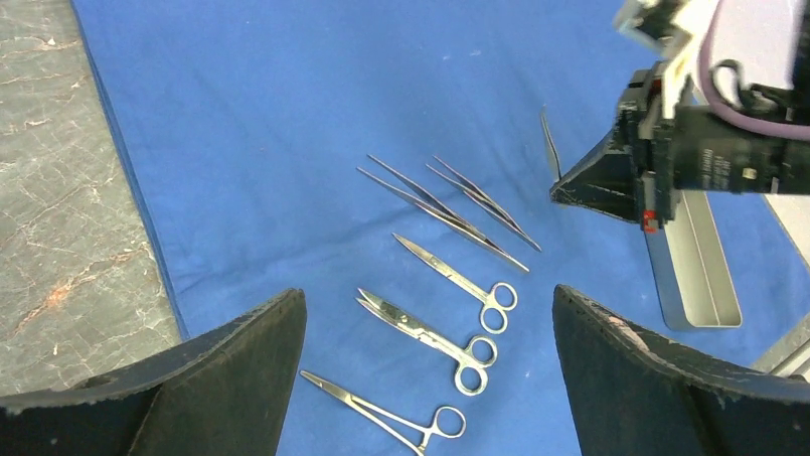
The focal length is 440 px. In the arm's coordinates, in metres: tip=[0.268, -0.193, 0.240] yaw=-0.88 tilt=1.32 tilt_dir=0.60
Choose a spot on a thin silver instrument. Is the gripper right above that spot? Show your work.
Thin silver instrument: at (487, 297)
Spot straight below the gripper: (336, 375)
Error right in the picture ≈ 0.134 m
Error up in the picture ≈ 0.076 m
Picture right, in the arm's axes = (cos(yaw), sin(yaw)) = (cos(-0.88), sin(-0.88)) = (0.637, -0.771)
Picture up, in the arm's axes = (-sin(yaw), cos(yaw)) = (0.771, 0.637)
Move = error right · picture right + error up · picture up = 0.134 · (0.637, -0.771) + 0.076 · (0.771, 0.637) = (0.144, -0.055) m
Goal = tip + move = (0.268, -0.193) + (0.144, -0.055) = (0.412, -0.248) m
Distance to move = √(0.144² + (-0.055)²) = 0.154 m
Lined up (within 0.02 m)? 0.154 ≥ 0.02, so no
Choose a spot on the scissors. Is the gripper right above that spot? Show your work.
Scissors: at (353, 402)
Spot straight below the gripper: (336, 375)
Error right in the picture ≈ 0.015 m
Error up in the picture ≈ -0.019 m
Picture right, in the arm's axes = (cos(yaw), sin(yaw)) = (cos(-0.88), sin(-0.88)) = (0.637, -0.771)
Picture up, in the arm's axes = (-sin(yaw), cos(yaw)) = (0.771, 0.637)
Move = error right · picture right + error up · picture up = 0.015 · (0.637, -0.771) + (-0.019) · (0.771, 0.637) = (-0.005, -0.024) m
Goal = tip + move = (0.268, -0.193) + (-0.005, -0.024) = (0.263, -0.217) m
Distance to move = √((-0.005)² + (-0.024)²) = 0.025 m
Lined up (within 0.02 m)? 0.025 ≥ 0.02, so no
